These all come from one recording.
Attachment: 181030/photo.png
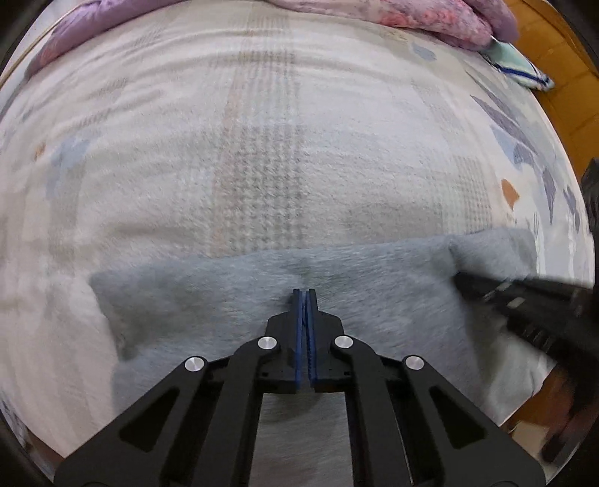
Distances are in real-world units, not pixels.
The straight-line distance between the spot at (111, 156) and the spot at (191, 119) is 9.1cm.
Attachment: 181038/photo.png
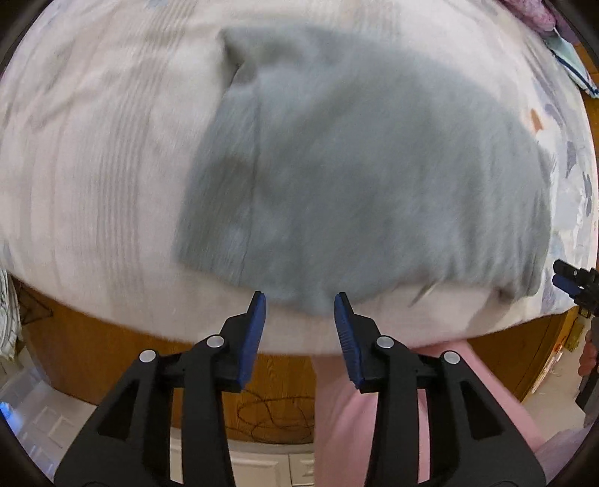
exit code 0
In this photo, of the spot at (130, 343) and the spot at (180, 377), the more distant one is the spot at (130, 343).
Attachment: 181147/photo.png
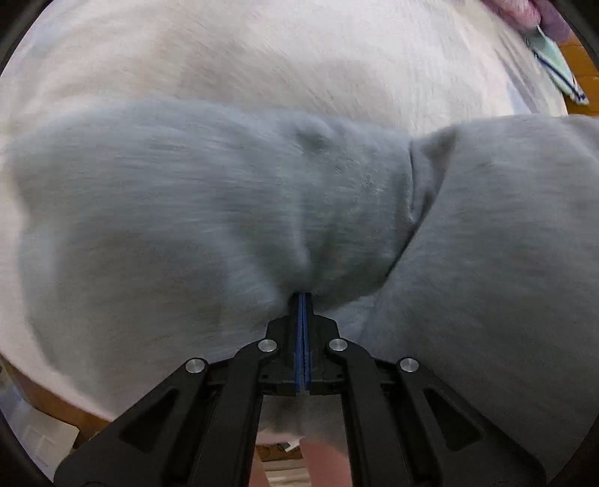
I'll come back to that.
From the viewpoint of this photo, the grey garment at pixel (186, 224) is 8.4cm away.
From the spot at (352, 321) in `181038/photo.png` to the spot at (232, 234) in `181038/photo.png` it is 10.1cm.
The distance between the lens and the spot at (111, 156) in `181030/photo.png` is 15.8cm.
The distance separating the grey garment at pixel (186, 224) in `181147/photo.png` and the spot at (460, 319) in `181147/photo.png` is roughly 11.3cm.
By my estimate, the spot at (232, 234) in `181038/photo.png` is 15.7cm from the camera.
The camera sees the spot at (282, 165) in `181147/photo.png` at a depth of 9.7cm.
